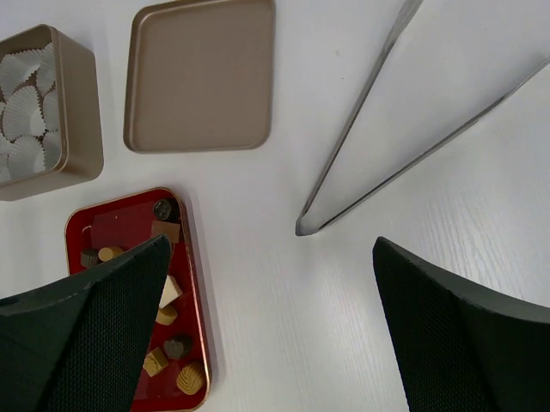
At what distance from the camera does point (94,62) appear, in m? around 0.443 m
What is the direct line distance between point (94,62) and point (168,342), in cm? around 37.1 cm
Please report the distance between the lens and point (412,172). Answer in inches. around 12.5 in
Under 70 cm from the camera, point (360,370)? yes
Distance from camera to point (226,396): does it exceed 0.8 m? no
